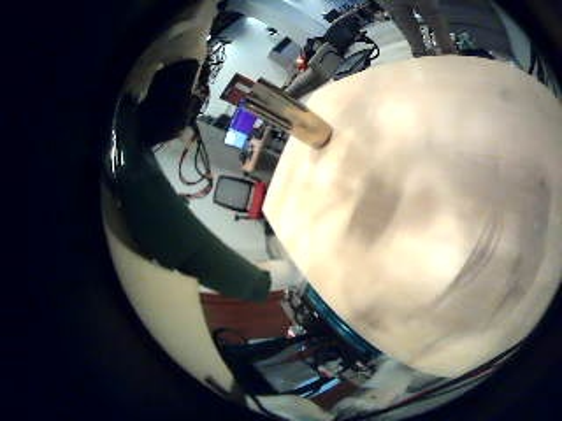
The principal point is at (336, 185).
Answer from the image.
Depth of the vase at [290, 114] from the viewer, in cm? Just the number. 31
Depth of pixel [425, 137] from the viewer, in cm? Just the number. 20
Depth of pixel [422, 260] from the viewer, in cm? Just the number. 16
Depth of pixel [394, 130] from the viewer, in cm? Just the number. 25
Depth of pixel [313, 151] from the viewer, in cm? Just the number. 42
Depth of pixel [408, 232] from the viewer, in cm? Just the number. 18
